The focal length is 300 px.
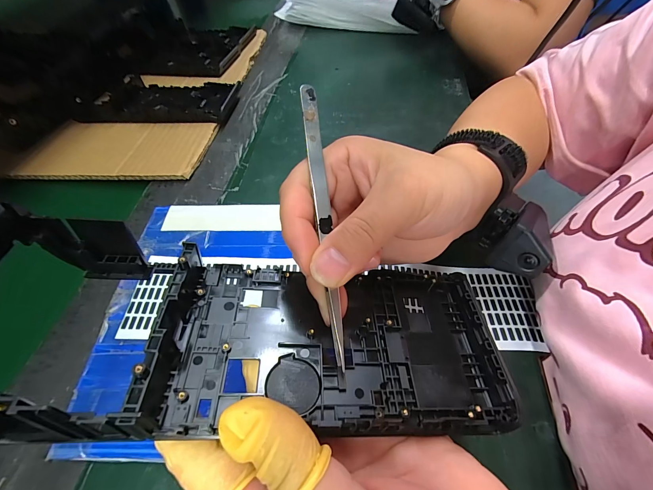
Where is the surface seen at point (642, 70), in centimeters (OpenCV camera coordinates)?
(19.9, -11.0, 18.9)

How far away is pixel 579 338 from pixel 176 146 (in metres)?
0.38

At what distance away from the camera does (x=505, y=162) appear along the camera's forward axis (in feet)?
0.61

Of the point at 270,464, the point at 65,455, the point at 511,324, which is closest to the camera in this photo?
the point at 270,464

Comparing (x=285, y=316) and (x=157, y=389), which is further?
(x=285, y=316)

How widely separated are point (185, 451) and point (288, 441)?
0.05 metres

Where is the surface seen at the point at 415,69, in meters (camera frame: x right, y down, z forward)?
(0.138, -0.273, 0.468)

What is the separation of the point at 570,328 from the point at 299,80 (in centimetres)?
41.5

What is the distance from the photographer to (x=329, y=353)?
13.3 centimetres

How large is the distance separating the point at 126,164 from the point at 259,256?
7.84 inches

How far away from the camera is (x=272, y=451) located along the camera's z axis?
3.37 inches

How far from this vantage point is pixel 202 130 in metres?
0.35

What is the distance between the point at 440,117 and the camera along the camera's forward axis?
376 millimetres

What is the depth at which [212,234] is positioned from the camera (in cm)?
25.7

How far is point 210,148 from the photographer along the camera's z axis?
1.104 feet

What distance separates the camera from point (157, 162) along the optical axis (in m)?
0.31

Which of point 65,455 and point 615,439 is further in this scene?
point 65,455

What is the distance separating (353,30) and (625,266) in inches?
22.30

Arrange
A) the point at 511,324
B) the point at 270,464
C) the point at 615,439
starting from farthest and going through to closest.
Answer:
the point at 511,324 > the point at 615,439 > the point at 270,464

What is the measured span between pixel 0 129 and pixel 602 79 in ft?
1.81

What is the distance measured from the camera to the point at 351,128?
1.201 ft

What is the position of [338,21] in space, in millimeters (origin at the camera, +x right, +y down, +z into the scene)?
(22, -397, 535)

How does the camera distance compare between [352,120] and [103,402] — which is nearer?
[103,402]
